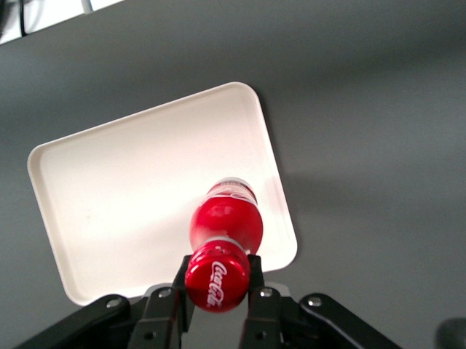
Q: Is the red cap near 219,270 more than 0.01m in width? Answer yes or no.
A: yes
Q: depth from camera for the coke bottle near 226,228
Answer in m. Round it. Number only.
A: 0.16
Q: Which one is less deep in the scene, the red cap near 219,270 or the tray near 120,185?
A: red cap
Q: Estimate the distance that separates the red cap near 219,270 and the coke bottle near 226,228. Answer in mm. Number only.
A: 44
